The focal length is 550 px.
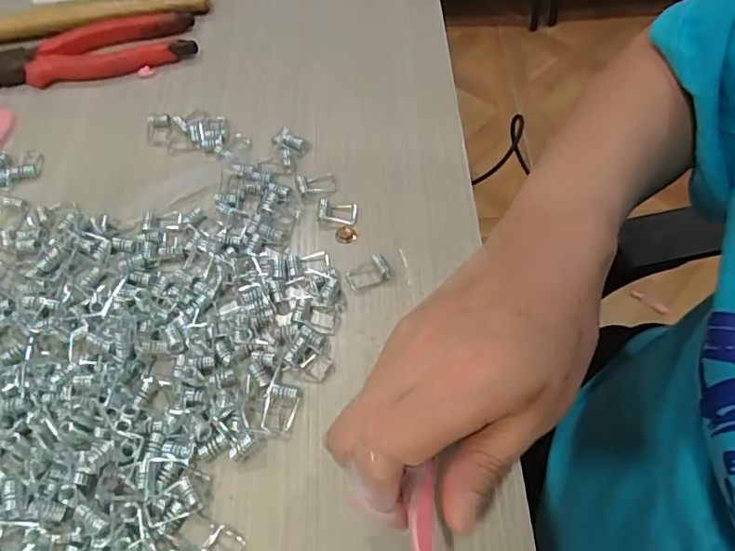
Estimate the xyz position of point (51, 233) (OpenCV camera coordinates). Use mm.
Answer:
(-178, -24, 312)

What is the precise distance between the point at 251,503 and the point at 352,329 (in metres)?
0.091

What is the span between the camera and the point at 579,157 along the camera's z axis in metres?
0.276

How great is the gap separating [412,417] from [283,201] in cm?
17.1

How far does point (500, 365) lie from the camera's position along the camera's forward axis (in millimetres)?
189

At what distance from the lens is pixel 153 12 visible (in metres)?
0.401

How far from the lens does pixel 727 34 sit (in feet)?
0.905

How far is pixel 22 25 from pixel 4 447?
32.6cm

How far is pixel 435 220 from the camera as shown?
0.309 meters

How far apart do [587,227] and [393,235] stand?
10.5 cm

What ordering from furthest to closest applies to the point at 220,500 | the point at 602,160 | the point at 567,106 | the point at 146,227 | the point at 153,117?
the point at 567,106 → the point at 153,117 → the point at 146,227 → the point at 602,160 → the point at 220,500

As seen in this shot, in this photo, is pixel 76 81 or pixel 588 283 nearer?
pixel 588 283

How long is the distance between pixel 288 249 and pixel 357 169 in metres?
0.069

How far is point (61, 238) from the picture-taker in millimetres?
306

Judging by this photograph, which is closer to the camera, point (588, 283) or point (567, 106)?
point (588, 283)

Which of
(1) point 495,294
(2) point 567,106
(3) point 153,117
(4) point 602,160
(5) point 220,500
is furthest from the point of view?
(2) point 567,106

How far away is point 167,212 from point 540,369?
0.231 meters

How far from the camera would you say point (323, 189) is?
0.322 meters

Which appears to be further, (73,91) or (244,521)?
(73,91)

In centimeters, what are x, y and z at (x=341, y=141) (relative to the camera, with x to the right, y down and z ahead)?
(-1.6, -8.5, 35.0)

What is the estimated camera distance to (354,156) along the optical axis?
340mm

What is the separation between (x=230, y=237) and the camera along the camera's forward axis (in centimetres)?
30.4

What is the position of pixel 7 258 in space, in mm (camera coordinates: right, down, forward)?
(-201, -10, 308)
